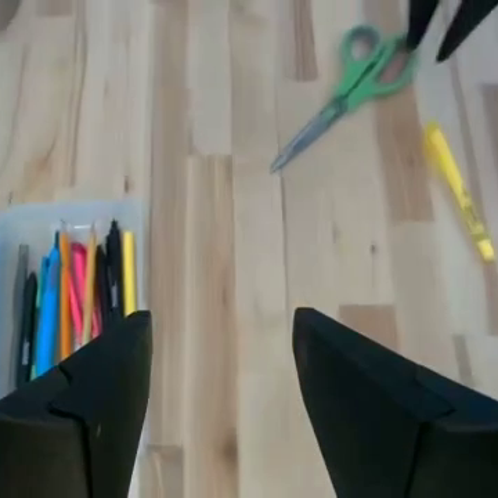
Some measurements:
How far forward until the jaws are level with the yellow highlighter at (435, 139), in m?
0.324 meters
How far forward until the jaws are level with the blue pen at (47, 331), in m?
0.241 meters
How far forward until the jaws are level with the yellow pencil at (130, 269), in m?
0.272 meters
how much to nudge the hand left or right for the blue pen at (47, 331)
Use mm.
128 millimeters left
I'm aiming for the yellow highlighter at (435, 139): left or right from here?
right
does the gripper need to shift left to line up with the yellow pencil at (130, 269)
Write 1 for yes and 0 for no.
1
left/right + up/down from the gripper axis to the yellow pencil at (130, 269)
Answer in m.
0.059 meters left, then 0.093 meters down
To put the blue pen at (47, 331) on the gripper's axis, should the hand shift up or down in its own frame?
down
